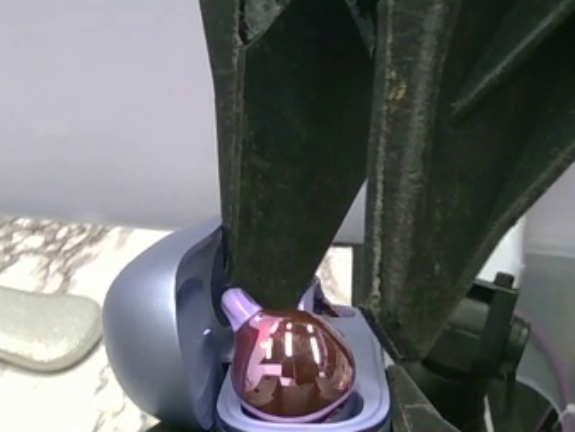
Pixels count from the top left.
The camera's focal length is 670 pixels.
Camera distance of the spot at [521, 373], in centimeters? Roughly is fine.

58 cm

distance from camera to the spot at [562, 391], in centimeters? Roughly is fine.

56 cm

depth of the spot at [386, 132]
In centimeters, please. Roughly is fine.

10 cm

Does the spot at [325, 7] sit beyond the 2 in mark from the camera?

yes

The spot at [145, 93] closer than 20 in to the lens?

no

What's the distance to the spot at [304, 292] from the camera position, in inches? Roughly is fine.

5 in

